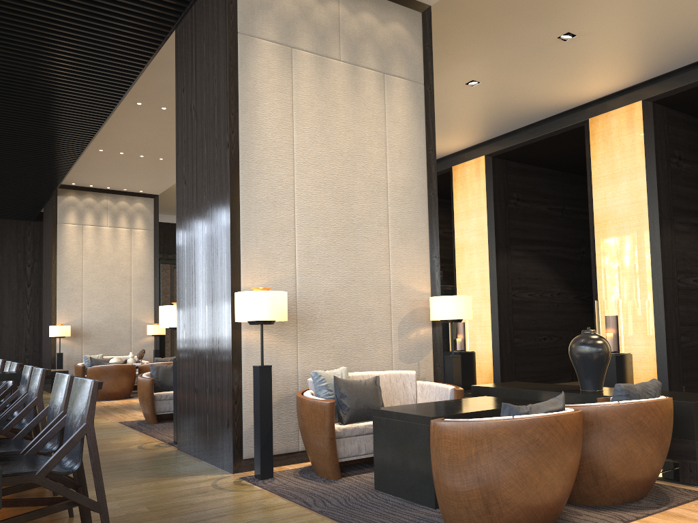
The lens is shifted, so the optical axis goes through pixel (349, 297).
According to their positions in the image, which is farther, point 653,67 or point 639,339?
point 639,339

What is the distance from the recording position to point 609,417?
327 cm

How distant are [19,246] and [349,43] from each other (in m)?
12.0

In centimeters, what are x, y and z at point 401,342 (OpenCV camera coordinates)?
(47, 41, 542)

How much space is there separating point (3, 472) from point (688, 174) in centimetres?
928

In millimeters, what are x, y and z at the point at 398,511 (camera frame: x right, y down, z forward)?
(277, 1203, 3380)

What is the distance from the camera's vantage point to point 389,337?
5.36 meters

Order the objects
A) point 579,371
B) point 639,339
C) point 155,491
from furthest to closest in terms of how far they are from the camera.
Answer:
point 639,339, point 579,371, point 155,491

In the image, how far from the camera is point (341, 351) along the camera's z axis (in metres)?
5.06

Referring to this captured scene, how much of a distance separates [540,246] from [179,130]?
7.80m

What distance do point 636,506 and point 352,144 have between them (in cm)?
352

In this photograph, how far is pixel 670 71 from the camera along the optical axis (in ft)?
26.2

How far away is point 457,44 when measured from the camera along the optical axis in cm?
711

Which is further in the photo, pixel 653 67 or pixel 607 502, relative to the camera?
pixel 653 67

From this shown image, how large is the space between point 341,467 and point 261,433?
28.4 inches

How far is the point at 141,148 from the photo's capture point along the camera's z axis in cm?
1004

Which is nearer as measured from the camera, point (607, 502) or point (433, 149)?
point (607, 502)

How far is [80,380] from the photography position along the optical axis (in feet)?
9.59

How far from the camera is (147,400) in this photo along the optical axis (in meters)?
7.12

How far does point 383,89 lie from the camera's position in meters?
5.50

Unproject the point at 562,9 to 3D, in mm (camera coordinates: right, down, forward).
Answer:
(2255, -3052, 6388)

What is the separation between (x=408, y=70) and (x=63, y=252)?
9087 mm

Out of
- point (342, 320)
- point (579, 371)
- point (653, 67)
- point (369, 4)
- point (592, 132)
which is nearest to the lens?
point (579, 371)
